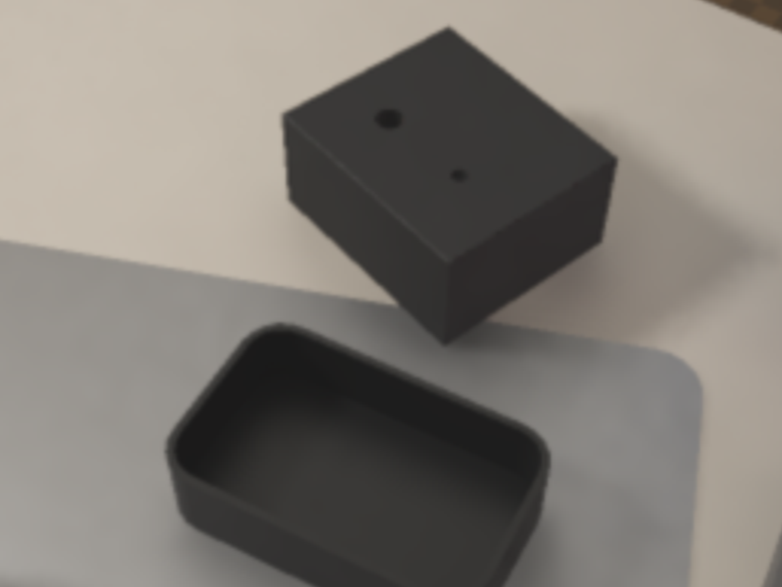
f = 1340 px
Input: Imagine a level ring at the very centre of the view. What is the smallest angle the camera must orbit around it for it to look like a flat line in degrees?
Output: 50 deg
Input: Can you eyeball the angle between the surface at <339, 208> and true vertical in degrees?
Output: 0 deg
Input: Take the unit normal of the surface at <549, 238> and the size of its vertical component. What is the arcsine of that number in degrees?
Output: 0 deg
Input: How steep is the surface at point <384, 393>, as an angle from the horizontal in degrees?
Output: 89 deg
